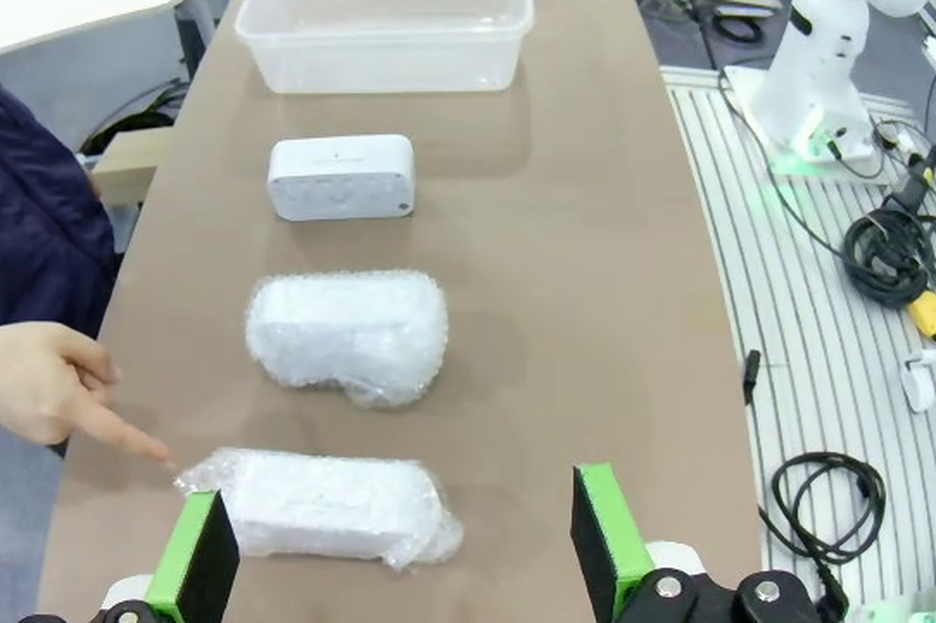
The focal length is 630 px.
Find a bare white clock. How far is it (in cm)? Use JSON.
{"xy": [339, 178], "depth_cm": 55.6}
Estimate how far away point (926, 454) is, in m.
0.552
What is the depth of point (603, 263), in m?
0.566
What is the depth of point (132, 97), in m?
2.193
